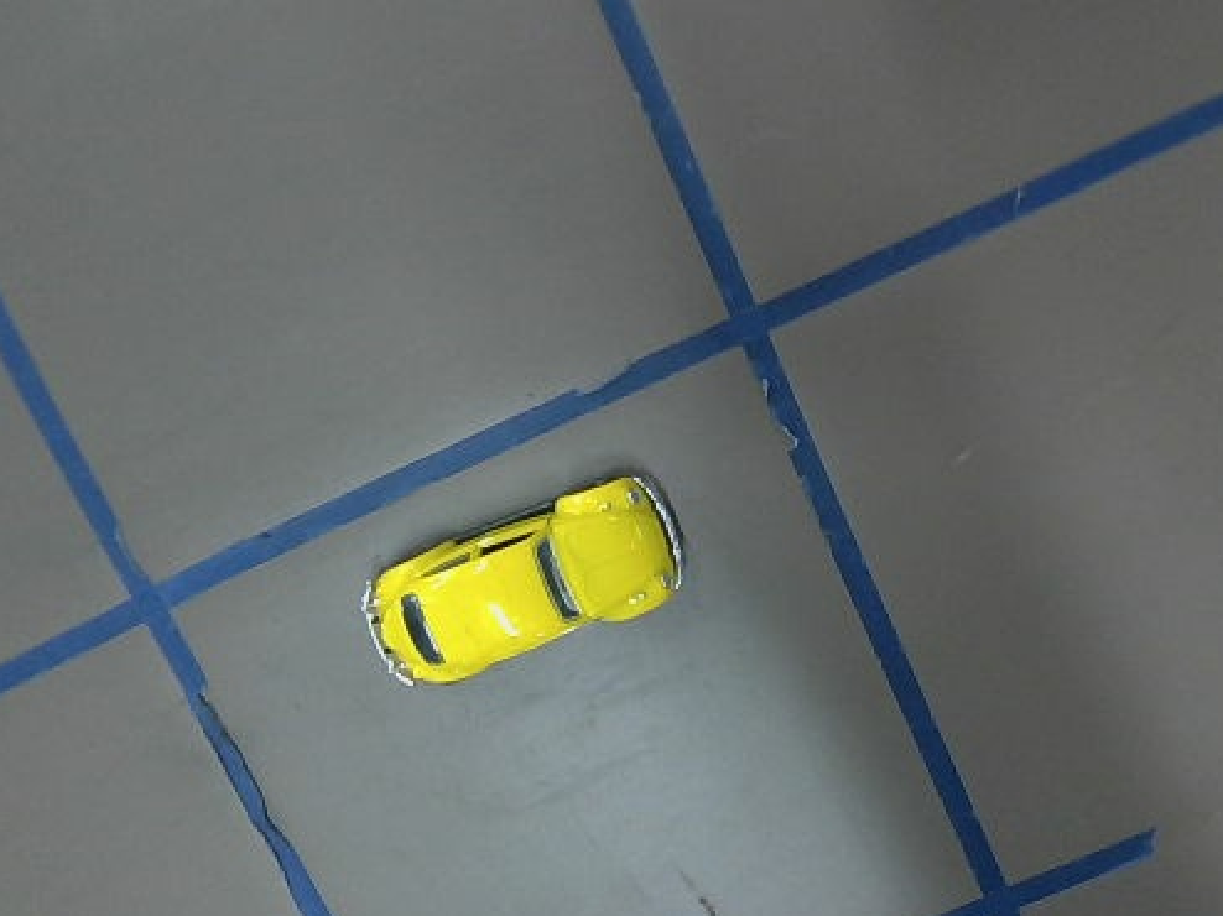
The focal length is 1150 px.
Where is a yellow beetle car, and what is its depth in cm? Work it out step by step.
Position in the image: (484, 597)
Edges: (372, 637), (678, 528)
Apparent span = √((678 - 372)² + (637 - 528)²) = 325 px
Physical span ≈ 11.5 cm
Depth = focal length × physical span / apparent span = 1150 × 11.5 / 325 = 40.7 cm
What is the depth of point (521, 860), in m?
0.440
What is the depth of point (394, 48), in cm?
38.8
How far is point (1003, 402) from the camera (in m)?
0.407
